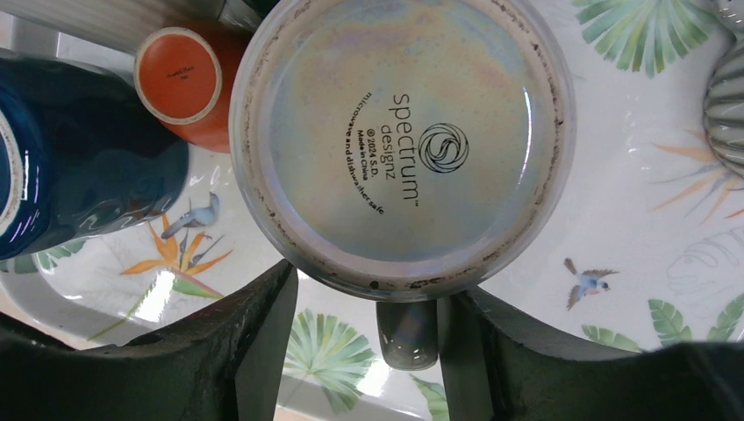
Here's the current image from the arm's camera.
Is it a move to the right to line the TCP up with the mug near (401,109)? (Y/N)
Y

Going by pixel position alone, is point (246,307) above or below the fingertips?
below

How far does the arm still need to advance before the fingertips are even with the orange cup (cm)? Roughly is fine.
6 cm

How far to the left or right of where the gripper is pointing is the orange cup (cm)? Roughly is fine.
left: 7 cm

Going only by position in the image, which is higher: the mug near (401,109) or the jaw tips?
the mug near (401,109)

